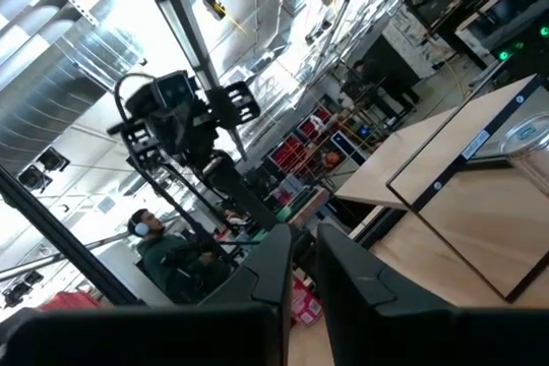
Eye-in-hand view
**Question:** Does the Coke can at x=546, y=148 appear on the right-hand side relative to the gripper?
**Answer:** Yes.

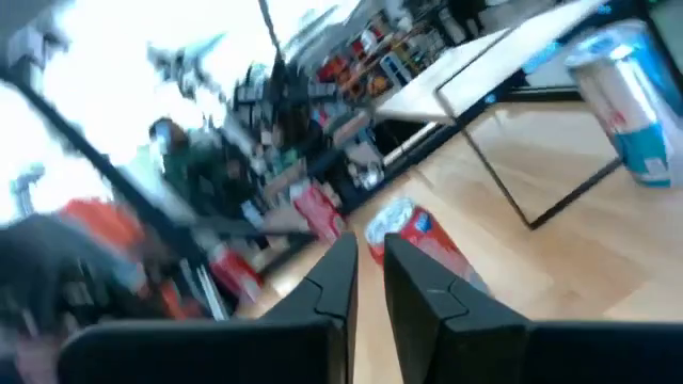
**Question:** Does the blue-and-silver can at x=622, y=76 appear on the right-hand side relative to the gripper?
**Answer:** Yes.

